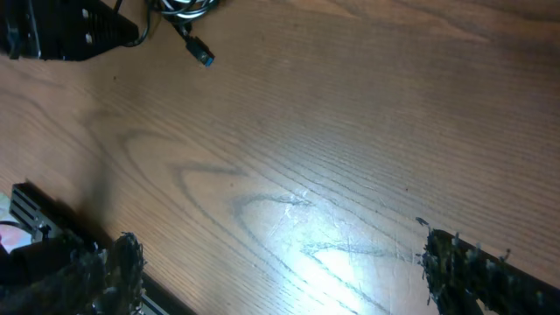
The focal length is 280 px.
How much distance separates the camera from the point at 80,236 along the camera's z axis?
0.435 meters

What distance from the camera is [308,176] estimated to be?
284 mm

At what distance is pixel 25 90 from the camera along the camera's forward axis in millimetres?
515

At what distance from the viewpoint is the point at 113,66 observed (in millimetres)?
404

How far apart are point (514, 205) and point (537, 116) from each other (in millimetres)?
67

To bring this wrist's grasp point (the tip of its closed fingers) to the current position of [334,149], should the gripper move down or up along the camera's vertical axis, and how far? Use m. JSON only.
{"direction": "up", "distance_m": 0.042}

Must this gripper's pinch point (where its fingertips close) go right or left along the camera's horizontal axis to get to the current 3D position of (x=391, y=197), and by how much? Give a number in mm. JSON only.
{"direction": "right", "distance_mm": 101}

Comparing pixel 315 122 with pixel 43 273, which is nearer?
pixel 315 122

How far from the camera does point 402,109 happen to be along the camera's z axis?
0.243m

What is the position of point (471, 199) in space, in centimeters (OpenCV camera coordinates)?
(15.4, 3.4, 22.4)

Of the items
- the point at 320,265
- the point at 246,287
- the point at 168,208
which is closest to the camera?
the point at 320,265

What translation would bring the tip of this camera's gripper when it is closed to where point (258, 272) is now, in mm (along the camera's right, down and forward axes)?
(-21, 94, 220)

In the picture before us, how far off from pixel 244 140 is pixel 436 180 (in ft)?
0.623

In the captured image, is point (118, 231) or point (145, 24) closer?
point (145, 24)

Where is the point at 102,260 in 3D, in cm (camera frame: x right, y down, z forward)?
(-4.9, 2.9, 7.9)

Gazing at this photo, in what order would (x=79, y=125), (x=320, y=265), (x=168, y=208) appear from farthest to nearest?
1. (x=79, y=125)
2. (x=168, y=208)
3. (x=320, y=265)

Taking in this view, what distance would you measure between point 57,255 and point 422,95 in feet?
1.676

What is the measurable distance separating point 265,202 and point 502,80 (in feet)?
0.761

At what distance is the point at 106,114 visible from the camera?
0.417 meters

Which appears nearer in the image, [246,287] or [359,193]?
[359,193]

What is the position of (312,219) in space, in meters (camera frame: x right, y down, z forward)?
(0.035, 0.063, 0.284)

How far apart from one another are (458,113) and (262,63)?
0.615 ft

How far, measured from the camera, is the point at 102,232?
1.432 ft

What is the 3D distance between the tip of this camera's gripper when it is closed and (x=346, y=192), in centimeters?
18.5

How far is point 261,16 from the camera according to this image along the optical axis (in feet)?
0.977

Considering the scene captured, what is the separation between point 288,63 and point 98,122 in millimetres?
317

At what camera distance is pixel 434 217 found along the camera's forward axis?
0.776 feet
